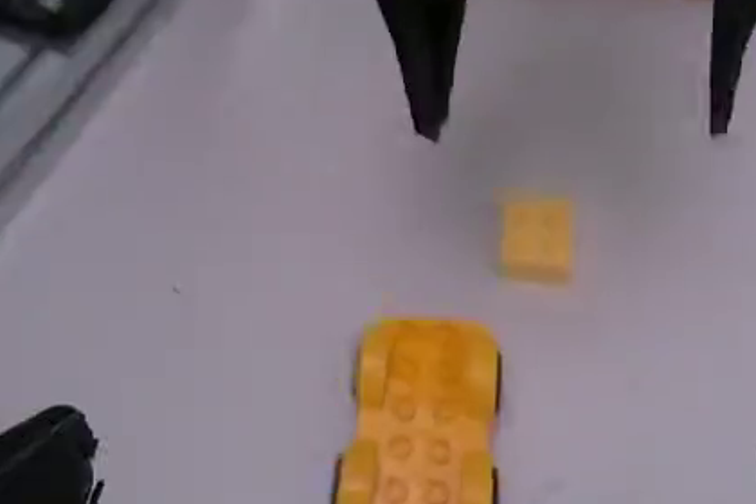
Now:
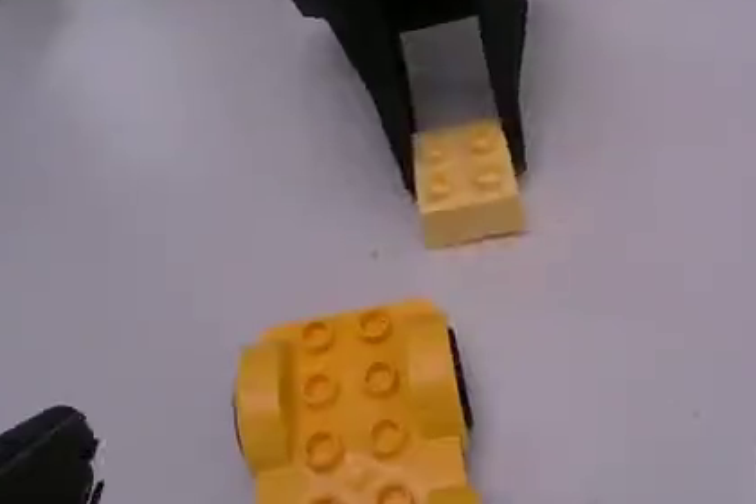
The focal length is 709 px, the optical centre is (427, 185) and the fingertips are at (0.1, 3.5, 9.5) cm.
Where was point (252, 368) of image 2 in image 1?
[373, 339]
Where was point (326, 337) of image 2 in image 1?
[418, 334]
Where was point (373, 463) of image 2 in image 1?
[432, 423]
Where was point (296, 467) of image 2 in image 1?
[385, 411]
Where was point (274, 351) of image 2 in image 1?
[388, 332]
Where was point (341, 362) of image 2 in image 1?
[424, 352]
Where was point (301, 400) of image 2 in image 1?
[395, 370]
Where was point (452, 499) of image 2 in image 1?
[476, 457]
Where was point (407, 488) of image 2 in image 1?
[450, 443]
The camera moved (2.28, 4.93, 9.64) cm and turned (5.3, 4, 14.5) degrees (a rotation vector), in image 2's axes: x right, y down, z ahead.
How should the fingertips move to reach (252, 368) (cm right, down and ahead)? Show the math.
Same point in image 1: (373, 339)
Lens distortion: small
Corrected for the turn = (373, 339) rotated by (-5.3, -4, -14.5) degrees = (371, 425)
Shift in x = 371 − 252 = 119 px
Pixels from centre = 371 − 427 = -56 px
Depth = (focal length × move right − pixels from centre × move ahead) ÷ shift = (709 × 2.28 − (-56) × 9.64) ÷ 119 = (1616.52 − (-539.84)) ÷ 119 = 2156.36 ÷ 119 = 18.1 cm
Right of the camera = (x − centre x) × depth ÷ focal length = (252 − 427) × 18.1 ÷ 709 = -4.5 cm
Down from the camera = (y − centre y) × depth ÷ focal length = (368 − 185) × 18.1 ÷ 709 = 4.7 cm
From the fingertips = (right, down, depth) − fingertips = (-4.5, 4.7, 18.1) − (0.1, 3.5, 9.5) = (-4.6, 1.2, 8.6) cm
Between the fingers? no
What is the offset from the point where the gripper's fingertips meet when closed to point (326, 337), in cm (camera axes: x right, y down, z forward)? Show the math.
Same point in image 1: (418, 334)
Lens distortion: small
Corrected for the turn = (418, 334) rotated by (-5.3, -4, -14.5) degrees = (415, 407)
Shift in x = 415 − 326 = 89 px
Pixels from centre = 415 − 427 = -12 px
Depth = (focal length × move right − pixels from centre × move ahead) ÷ shift = (709 × 2.28 − (-12) × 9.64) ÷ 89 = (1616.52 − (-115.68)) ÷ 89 = 1732.2 ÷ 89 = 19.5 cm
Right of the camera = (x − centre x) × depth ÷ focal length = (326 − 427) × 19.5 ÷ 709 = -2.8 cm
Down from the camera = (y − centre y) × depth ÷ focal length = (337 − 185) × 19.5 ÷ 709 = 4.2 cm
From the fingertips = (right, down, depth) − fingertips = (-2.8, 4.2, 19.5) − (0.1, 3.5, 9.5) = (-2.9, 0.7, 10.0) cm
Between the fingers? no
